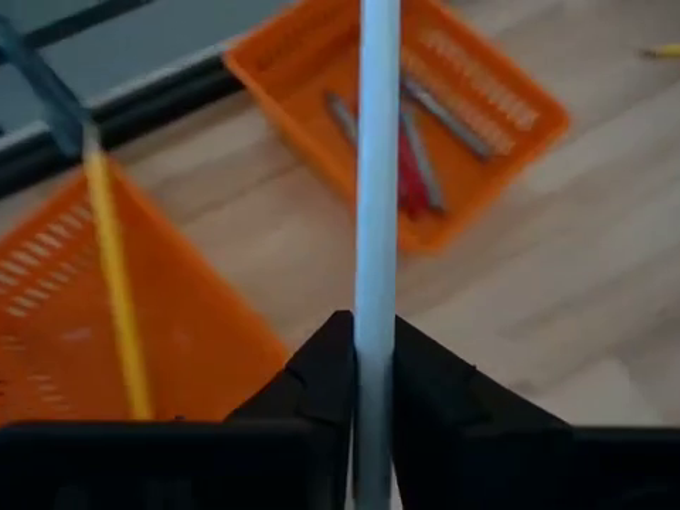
Question: From where the camera is, is pixel (x=534, y=166) the more distant one compared to pixel (x=10, y=437)? True or false?
Answer: True.

Question: Depth order question: does pixel (x=636, y=163) come after pixel (x=499, y=391) going away from the camera? True or false?
Answer: True.

Question: Along the viewing direction, how far away is pixel (x=319, y=23)? Use centimetres.
Answer: Approx. 26.8 cm.

Question: Need depth of pixel (x=319, y=182) from the camera. Use centimetres.
Answer: Approx. 28.3 cm.

